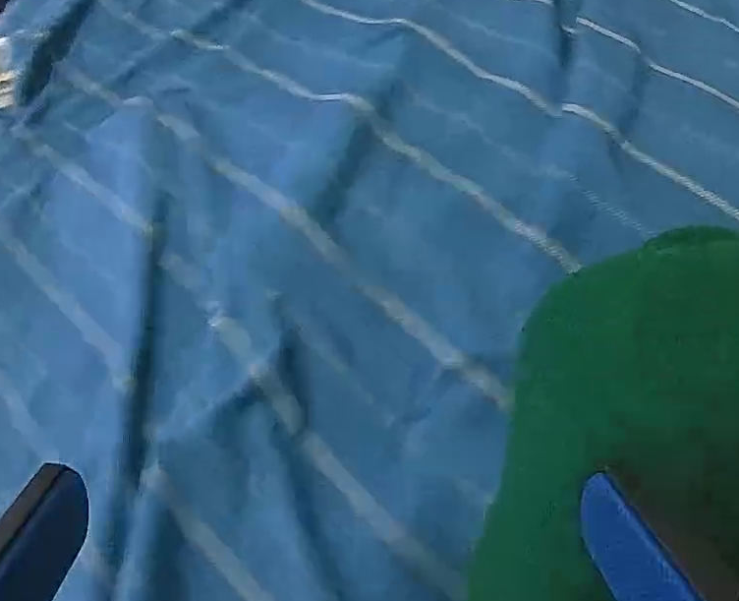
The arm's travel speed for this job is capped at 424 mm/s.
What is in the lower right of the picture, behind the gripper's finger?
A plain green object with a rounded top
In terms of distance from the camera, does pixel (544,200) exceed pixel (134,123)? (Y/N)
N
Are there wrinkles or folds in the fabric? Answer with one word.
Yes
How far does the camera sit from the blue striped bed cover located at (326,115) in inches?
12.1 in
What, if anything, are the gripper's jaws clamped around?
The jaws are wide apart and do not appear to be clamped around anything.
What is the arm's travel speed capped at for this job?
424 mm/s
